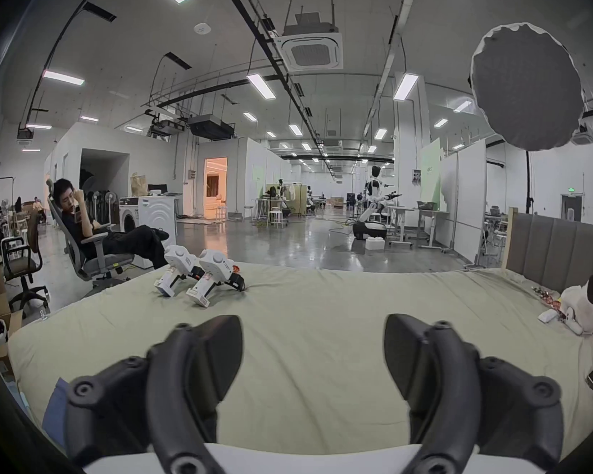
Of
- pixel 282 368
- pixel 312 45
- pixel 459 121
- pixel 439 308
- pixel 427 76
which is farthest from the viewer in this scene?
pixel 459 121

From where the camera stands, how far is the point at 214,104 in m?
5.76

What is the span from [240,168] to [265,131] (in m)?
2.10

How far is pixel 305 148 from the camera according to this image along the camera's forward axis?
733.5 cm

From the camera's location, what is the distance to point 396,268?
2.44 m

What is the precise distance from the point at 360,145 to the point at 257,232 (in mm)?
5059

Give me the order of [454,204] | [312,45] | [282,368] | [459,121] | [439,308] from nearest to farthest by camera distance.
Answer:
[282,368] < [439,308] < [312,45] < [454,204] < [459,121]

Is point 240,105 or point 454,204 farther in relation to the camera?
point 240,105

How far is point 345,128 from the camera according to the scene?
7140 mm

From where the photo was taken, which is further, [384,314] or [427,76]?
[427,76]

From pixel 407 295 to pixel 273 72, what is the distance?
216.07 inches

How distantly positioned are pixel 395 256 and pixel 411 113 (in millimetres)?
4778

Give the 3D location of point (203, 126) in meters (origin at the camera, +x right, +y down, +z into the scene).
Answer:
(-3.139, -3.542, 5.632)

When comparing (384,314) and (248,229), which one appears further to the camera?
(248,229)

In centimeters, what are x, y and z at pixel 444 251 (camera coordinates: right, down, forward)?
(260.1, 29.6, 298.5)

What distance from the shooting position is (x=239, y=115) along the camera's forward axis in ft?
21.62

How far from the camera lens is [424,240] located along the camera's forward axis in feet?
12.56

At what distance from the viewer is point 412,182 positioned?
5.00m

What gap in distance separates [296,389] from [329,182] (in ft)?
24.03

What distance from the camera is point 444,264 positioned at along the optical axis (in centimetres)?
242.6

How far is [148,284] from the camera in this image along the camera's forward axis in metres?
0.72

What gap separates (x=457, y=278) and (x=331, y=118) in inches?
306.27

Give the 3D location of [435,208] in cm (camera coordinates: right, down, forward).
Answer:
(257.0, -49.9, 316.5)
